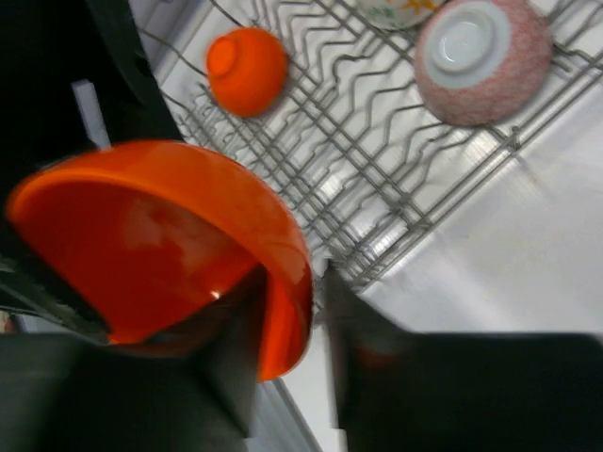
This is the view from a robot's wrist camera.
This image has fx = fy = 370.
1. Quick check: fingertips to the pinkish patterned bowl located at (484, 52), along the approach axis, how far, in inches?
8.1in
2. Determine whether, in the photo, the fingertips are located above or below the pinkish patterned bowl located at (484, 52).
below
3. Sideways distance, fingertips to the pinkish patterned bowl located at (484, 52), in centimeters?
14.1cm to the right
